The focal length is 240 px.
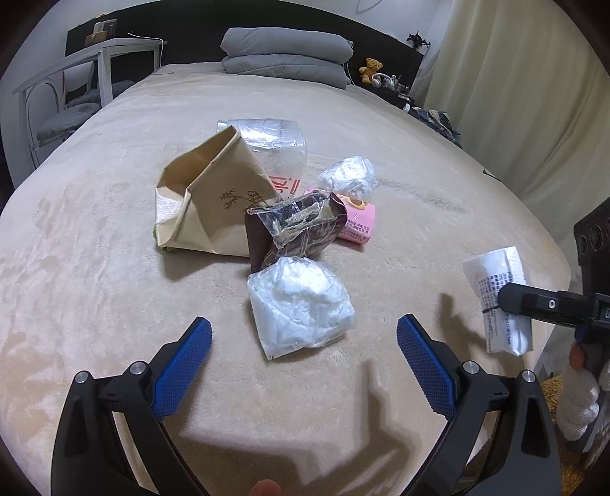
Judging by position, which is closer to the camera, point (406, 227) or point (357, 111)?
point (406, 227)

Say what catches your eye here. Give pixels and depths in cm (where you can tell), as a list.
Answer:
- brown foil wrapper (297, 229): 12.6 cm
- white plastic bag (299, 306): 11.0 cm
- tan paper bag (213, 205): 13.1 cm
- clear plastic cup (273, 141)
- beige bed (115, 306): 11.0 cm
- pink carton (358, 229): 18.8 cm

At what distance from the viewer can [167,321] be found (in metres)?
0.12

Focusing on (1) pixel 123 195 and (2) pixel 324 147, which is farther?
(2) pixel 324 147

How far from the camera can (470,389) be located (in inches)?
2.07

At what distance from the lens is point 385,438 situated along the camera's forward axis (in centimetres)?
10.4

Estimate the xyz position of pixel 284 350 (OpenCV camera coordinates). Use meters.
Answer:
(-0.011, 0.049, 0.114)

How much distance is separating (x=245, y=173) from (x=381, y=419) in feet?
0.55

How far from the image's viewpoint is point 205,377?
0.10 meters

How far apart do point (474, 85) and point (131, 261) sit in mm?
2023

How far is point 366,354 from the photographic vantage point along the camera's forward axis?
0.460 feet

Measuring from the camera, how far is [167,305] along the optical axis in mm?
124

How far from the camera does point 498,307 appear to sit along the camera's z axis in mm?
114

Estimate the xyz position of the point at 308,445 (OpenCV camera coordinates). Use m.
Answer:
(0.001, 0.101, 0.095)

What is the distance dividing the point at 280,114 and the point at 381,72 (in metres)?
1.87

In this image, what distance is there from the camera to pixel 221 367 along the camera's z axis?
111 mm

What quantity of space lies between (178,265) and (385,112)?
96.3 centimetres

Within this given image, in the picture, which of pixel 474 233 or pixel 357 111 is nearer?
pixel 474 233
